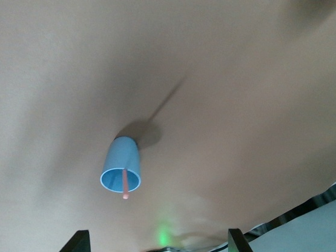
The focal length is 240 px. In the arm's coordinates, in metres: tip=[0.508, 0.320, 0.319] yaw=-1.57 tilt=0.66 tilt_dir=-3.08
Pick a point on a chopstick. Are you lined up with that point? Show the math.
Chopstick: at (126, 183)
Going straight down, the gripper lands at: (158, 49)
Gap right in the picture ≈ -0.068 m
Gap up in the picture ≈ -0.190 m
Picture right, in the arm's axes = (cos(yaw), sin(yaw)) = (cos(-1.57), sin(-1.57)) = (0.001, -1.000)
Picture up, in the arm's axes = (-sin(yaw), cos(yaw)) = (1.000, 0.001)
Move = gap right × picture right + gap up × picture up = -0.068 × (0.001, -1.000) + (-0.190) × (1.000, 0.001) = (-0.190, 0.068) m
Target = tip + move = (0.508, 0.320) + (-0.190, 0.068) = (0.318, 0.388) m
Distance to move = √((-0.190)² + 0.068²) = 0.202 m
Lined up (within 0.02 m)? 0.202 ≥ 0.02, so no
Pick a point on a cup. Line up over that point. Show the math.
Cup: at (122, 159)
Going straight down, the gripper lands at: (158, 49)
Gap right in the picture ≈ -0.077 m
Gap up in the picture ≈ -0.173 m
Picture right, in the arm's axes = (cos(yaw), sin(yaw)) = (cos(-1.57), sin(-1.57)) = (0.001, -1.000)
Picture up, in the arm's axes = (-sin(yaw), cos(yaw)) = (1.000, 0.001)
Move = gap right × picture right + gap up × picture up = -0.077 × (0.001, -1.000) + (-0.173) × (1.000, 0.001) = (-0.173, 0.077) m
Target = tip + move = (0.508, 0.320) + (-0.173, 0.077) = (0.335, 0.397) m
Distance to move = √((-0.173)² + 0.077²) = 0.189 m
Already lined up (within 0.02 m)? 0.189 ≥ 0.02, so no
